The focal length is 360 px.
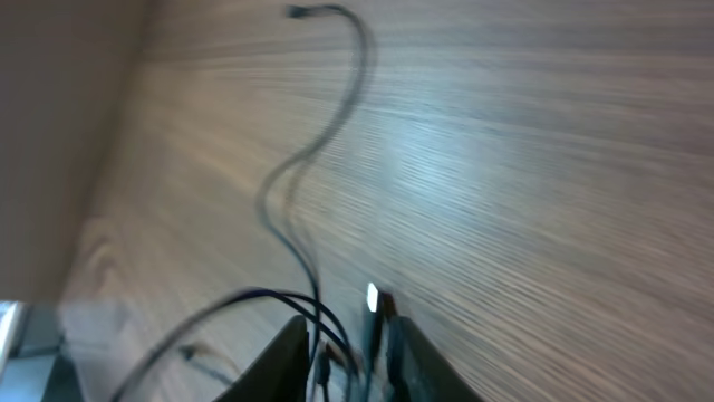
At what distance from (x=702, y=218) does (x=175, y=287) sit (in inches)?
17.14

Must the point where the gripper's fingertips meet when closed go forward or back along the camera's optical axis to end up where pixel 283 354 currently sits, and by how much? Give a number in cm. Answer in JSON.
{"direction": "back", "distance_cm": 2.5}

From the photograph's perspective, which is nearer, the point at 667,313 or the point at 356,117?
the point at 667,313

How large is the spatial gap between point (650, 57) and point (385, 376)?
210mm

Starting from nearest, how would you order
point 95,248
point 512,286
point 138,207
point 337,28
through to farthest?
1. point 512,286
2. point 337,28
3. point 138,207
4. point 95,248

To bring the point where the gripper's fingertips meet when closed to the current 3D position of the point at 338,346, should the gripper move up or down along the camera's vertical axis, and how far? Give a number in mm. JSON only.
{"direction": "down", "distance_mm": 63}

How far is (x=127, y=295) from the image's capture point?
1.597 ft

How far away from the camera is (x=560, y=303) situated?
0.164 metres

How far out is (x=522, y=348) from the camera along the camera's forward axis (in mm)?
171

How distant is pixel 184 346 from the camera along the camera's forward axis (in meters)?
0.369

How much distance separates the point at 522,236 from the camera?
17.9cm

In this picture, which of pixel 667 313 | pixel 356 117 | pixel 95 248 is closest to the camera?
pixel 667 313

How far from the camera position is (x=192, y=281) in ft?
1.245

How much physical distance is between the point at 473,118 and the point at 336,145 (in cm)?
10.7

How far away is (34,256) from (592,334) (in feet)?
2.863

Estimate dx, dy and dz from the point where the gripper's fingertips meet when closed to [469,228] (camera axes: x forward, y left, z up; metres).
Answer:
(0.103, -0.063, 0.019)

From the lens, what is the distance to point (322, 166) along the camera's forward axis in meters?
0.281

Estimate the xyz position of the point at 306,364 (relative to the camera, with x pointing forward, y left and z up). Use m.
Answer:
(0.088, 0.012, -0.040)

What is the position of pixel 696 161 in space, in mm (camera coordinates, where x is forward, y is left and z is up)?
(143, -136, 15)

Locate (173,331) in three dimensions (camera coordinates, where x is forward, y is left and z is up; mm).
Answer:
(390, 195, -142)

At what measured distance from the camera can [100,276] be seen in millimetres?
571

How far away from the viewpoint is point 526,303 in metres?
0.173

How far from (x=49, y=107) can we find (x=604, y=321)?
815 mm

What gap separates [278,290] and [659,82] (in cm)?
26.6

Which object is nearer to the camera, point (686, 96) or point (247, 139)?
point (686, 96)

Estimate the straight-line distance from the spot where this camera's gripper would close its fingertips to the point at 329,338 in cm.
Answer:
16.3

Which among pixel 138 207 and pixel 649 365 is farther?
pixel 138 207
